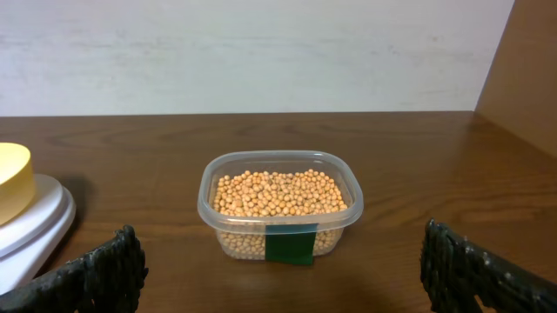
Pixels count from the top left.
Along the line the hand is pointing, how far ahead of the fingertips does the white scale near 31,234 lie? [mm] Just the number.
140
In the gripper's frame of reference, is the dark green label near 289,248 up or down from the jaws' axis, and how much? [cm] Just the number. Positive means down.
12.5
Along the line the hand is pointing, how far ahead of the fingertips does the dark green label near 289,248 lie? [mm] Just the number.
140
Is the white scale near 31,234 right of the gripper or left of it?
left
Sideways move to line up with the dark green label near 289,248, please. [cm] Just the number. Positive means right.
1.2
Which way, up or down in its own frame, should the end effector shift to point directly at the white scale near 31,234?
down
